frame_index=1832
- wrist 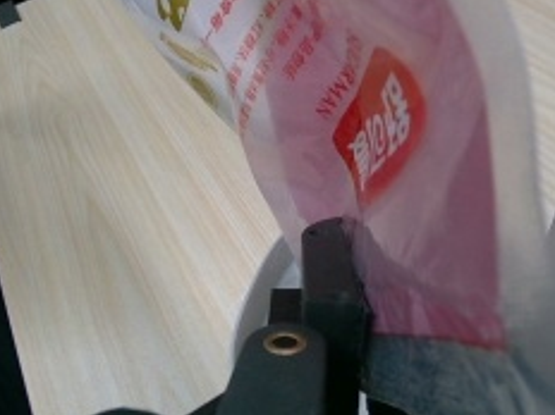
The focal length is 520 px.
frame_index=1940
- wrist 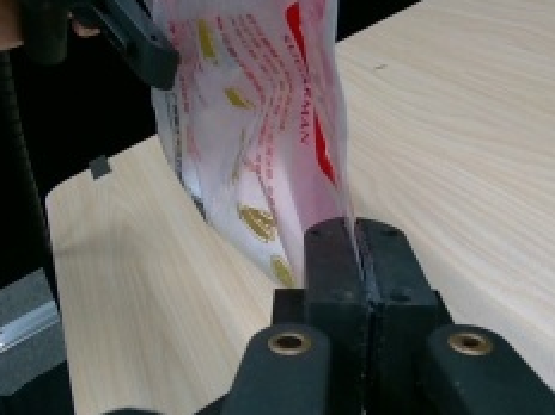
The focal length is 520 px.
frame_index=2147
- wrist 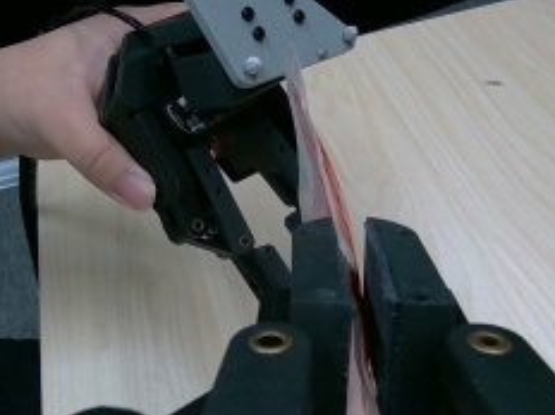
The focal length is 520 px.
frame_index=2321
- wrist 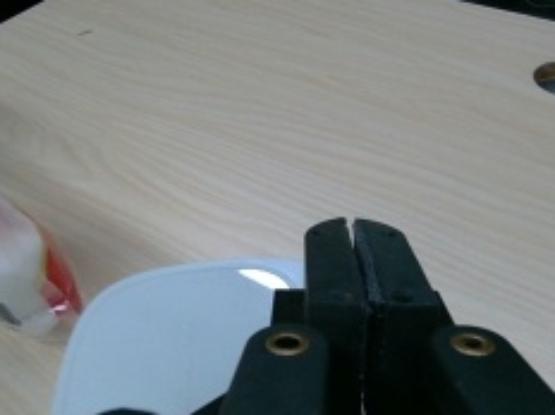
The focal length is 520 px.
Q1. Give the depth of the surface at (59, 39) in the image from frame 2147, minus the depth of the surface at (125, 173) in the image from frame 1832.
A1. -12.0 cm

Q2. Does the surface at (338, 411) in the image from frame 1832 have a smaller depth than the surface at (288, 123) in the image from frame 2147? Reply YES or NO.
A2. YES

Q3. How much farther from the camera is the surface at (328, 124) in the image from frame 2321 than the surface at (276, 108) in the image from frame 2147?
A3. 15.3 cm

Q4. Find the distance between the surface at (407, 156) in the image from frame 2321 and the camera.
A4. 36.0 cm

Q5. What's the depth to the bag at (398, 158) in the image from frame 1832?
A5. 7.5 cm

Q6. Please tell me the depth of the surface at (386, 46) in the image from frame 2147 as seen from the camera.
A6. 47.5 cm

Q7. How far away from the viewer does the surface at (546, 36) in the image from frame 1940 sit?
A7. 49.2 cm

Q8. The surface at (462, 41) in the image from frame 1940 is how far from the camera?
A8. 53.7 cm

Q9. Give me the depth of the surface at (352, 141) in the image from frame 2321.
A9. 37.7 cm

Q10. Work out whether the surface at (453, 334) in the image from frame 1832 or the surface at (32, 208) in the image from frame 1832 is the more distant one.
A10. the surface at (32, 208) in the image from frame 1832

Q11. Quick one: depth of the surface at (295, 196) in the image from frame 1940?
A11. 14.2 cm

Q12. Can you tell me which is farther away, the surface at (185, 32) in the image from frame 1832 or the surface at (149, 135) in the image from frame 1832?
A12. the surface at (149, 135) in the image from frame 1832

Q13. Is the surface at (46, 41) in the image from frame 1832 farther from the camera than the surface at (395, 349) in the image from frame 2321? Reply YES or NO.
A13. YES

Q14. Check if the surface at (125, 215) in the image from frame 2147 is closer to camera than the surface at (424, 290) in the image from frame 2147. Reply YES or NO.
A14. NO

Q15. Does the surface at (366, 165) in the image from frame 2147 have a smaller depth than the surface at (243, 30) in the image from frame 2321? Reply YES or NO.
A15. YES

